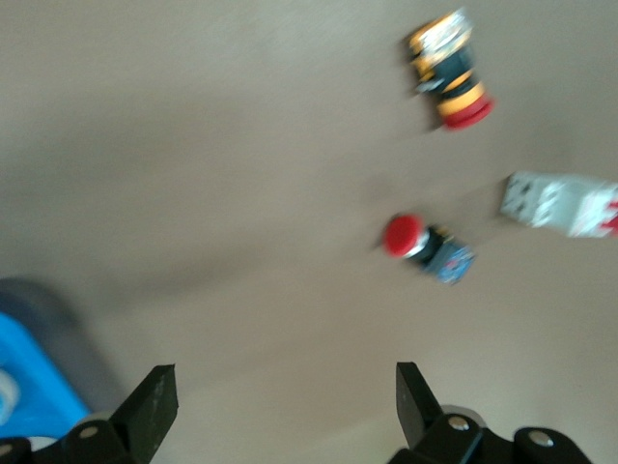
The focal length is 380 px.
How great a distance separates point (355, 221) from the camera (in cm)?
32.3

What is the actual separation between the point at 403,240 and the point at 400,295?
0.077 m

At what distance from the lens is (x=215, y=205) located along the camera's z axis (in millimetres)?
288

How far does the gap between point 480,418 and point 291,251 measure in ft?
1.175

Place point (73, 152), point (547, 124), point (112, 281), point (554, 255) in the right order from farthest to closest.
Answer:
point (554, 255) > point (547, 124) > point (112, 281) > point (73, 152)

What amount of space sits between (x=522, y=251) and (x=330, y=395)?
0.823ft

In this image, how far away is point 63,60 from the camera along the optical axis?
0.753 feet

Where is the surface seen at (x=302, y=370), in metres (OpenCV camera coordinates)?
(-0.008, 0.137, 0.372)

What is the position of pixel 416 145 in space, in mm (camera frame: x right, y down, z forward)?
(88, -73, 311)

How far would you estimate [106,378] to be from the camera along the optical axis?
0.322 meters

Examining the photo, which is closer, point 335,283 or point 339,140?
point 339,140

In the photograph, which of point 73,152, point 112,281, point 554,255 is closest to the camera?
point 73,152

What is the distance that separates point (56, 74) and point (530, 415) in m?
0.632

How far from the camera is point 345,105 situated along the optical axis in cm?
28.4

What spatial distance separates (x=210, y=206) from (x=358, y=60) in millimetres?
155

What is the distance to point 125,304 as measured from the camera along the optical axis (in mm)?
300

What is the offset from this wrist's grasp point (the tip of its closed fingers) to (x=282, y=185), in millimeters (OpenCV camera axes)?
(-12, -98, 131)

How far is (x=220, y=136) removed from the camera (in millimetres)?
270

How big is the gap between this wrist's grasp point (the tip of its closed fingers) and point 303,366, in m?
0.219

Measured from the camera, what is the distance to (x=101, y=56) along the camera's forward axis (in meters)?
0.234

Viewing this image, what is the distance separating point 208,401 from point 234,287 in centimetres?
12.7

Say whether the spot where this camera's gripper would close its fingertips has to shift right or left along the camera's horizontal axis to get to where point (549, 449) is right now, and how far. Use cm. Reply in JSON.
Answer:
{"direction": "right", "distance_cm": 7.0}

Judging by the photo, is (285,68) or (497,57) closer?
(285,68)

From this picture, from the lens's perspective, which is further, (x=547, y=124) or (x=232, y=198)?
(x=547, y=124)

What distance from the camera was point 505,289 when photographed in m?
0.399

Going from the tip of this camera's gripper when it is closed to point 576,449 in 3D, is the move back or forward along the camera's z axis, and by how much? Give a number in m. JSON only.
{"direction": "back", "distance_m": 0.071}

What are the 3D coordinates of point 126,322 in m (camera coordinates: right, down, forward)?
(-0.152, 0.073, 0.306)
